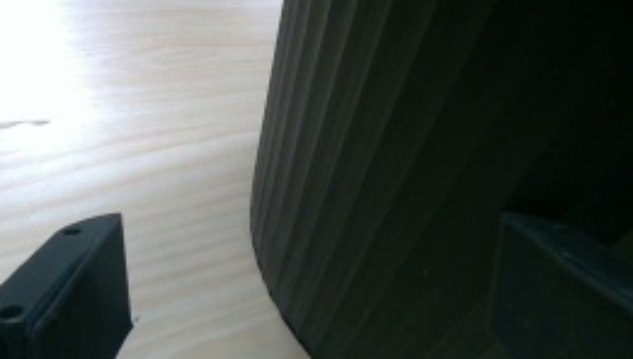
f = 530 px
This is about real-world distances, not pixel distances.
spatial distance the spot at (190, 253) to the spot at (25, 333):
13 cm.
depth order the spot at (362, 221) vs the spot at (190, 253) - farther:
The spot at (190, 253).
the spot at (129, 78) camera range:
26 cm.
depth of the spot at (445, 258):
11 cm.
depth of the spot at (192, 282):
19 cm.
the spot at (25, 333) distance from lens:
6 cm.
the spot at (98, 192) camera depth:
20 cm.
